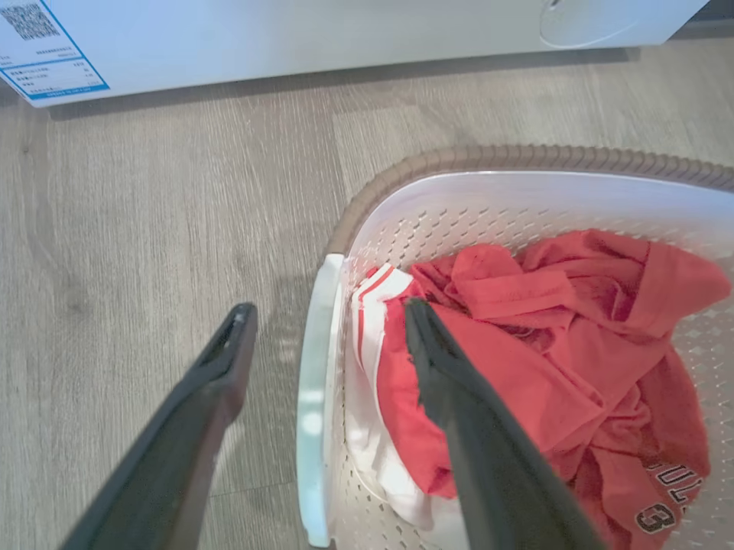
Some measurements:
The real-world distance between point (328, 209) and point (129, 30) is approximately 19.7 cm.
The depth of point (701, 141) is 40.2 cm.
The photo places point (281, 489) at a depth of 28.5 cm.
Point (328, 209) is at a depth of 33.5 cm.
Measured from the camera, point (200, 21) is 24.8 cm away.
